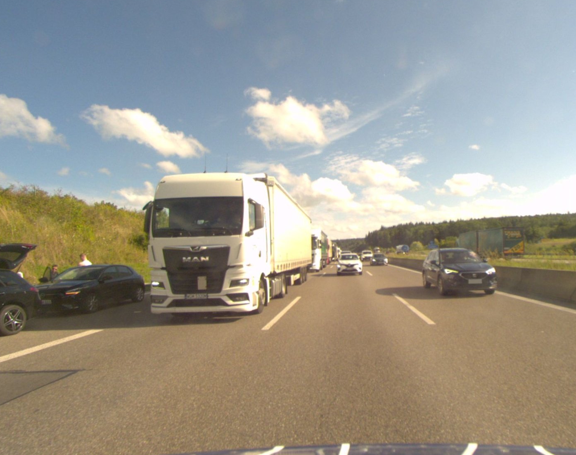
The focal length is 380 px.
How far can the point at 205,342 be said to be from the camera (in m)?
7.77

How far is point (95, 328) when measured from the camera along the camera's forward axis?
32.7 ft

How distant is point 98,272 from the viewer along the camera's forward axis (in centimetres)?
1307

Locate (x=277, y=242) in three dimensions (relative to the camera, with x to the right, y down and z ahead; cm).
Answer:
(-24, 51, 1230)

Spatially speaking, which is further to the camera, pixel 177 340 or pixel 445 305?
pixel 445 305

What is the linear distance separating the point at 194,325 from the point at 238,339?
7.33 ft

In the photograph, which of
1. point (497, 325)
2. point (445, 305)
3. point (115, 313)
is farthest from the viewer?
point (115, 313)

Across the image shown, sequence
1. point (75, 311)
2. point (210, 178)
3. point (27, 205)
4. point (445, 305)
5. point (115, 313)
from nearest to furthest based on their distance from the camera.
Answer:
point (210, 178), point (445, 305), point (75, 311), point (115, 313), point (27, 205)

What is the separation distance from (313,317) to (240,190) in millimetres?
3772

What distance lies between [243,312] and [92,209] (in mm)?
30958

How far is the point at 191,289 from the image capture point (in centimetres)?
909

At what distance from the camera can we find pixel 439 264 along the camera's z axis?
13299mm

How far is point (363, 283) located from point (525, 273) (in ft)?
26.2

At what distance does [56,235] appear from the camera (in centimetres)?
2449

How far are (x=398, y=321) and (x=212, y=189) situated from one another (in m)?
5.48

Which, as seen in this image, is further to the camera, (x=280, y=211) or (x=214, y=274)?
(x=280, y=211)

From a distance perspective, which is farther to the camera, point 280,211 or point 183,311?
point 280,211

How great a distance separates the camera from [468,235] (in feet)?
173

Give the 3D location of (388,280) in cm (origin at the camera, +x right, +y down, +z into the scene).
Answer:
(572, 298, 2027)

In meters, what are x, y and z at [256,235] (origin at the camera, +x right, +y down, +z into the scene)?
(-0.69, 0.21, 9.40)

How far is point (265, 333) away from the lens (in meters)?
8.12

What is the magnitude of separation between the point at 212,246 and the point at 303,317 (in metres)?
3.04

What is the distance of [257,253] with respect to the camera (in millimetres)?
9987
